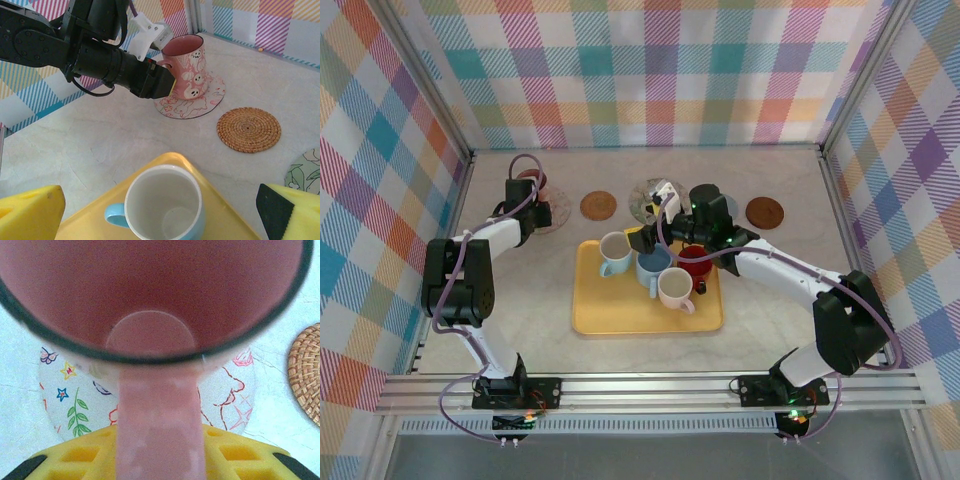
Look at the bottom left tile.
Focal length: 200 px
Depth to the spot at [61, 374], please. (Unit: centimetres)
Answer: I'd estimate 16 cm.
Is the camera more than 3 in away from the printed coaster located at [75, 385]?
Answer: Yes.
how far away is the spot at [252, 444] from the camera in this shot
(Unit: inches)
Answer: Roughly 3 in from the viewpoint.
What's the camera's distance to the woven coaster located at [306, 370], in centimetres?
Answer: Approximately 16 cm.
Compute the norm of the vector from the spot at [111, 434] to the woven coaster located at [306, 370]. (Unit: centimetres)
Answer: Looks like 17 cm.
